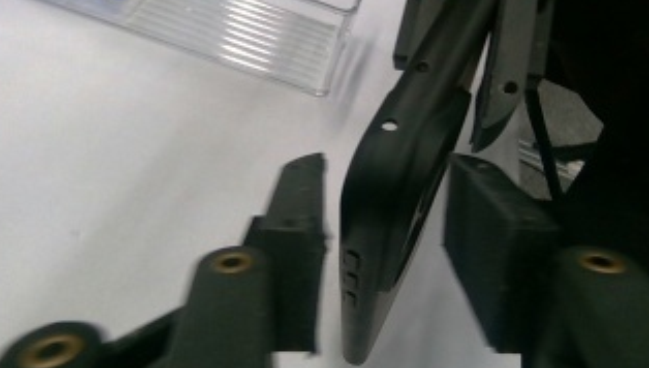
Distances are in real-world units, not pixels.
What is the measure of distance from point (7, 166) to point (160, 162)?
0.253 feet

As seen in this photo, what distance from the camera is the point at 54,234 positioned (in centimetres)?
22.8

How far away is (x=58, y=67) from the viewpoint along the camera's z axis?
29.3 centimetres

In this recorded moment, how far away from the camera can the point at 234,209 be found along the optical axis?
0.260 meters

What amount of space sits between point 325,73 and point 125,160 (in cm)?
16.0

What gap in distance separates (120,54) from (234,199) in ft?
0.460

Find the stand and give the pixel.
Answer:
(213,21)

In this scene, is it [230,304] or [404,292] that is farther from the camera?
[404,292]

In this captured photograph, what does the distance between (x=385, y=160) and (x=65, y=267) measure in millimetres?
197

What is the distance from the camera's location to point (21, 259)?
0.715 ft

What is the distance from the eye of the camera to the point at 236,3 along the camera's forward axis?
0.373 metres

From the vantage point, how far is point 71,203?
24.0 centimetres

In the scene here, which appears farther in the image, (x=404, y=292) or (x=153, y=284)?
(x=404, y=292)

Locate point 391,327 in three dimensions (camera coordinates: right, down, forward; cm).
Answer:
(3.6, 7.7, 23.8)

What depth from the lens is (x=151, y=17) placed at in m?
0.338

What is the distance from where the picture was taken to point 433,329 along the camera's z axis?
243 mm

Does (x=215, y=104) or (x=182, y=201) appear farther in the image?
(x=215, y=104)

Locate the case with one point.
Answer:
[389,218]

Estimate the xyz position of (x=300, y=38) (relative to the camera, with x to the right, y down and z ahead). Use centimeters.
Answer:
(-1.9, -11.9, 36.5)
